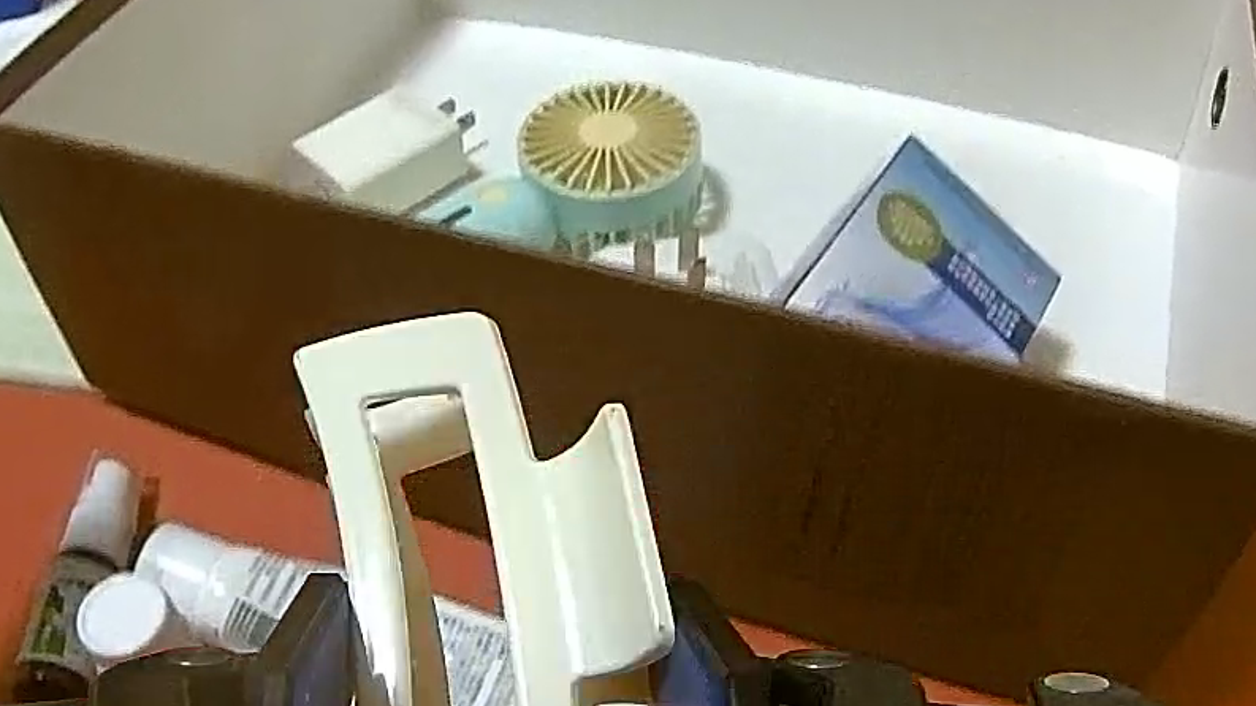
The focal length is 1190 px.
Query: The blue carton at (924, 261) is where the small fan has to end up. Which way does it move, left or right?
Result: right
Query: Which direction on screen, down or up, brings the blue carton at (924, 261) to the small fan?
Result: up
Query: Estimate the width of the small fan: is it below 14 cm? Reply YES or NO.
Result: YES
